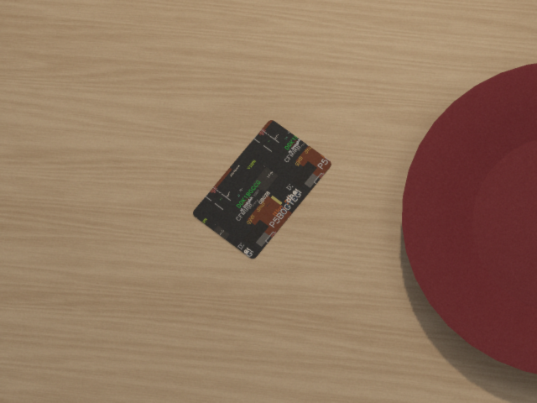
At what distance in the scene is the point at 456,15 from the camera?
1274 mm

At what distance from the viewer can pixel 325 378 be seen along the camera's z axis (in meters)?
1.198

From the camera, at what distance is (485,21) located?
1.271 meters

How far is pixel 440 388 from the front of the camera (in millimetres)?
1190

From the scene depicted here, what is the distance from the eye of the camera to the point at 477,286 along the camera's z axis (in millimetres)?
1201

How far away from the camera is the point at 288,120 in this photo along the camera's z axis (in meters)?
1.258

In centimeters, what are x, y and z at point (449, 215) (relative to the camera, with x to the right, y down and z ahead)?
(11.9, 0.9, 121.7)

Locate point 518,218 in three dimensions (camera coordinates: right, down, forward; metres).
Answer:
(0.165, 0.011, 1.219)

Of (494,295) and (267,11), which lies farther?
(267,11)

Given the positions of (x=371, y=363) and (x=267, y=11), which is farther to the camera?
(x=267, y=11)

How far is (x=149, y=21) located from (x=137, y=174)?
113 millimetres

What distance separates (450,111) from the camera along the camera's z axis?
1.227 metres

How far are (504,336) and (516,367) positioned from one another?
0.024 meters

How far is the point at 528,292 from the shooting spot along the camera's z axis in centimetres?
120.2

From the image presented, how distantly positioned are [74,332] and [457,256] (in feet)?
0.843

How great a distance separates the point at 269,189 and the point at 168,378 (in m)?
0.145

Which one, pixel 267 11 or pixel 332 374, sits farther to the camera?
pixel 267 11

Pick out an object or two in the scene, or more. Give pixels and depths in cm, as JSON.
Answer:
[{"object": "card", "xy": [262, 189], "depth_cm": 124.2}]
